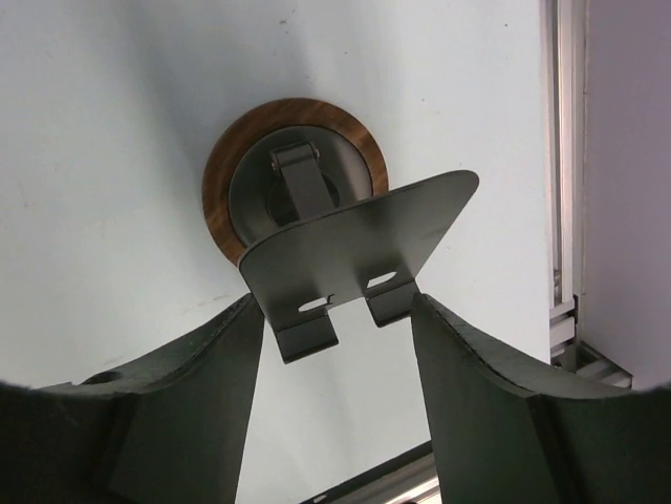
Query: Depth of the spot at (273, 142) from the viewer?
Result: About 185mm.
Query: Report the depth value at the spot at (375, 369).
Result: About 271mm.
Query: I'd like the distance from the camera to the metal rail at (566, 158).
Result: About 285mm.
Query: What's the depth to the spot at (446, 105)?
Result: About 218mm.
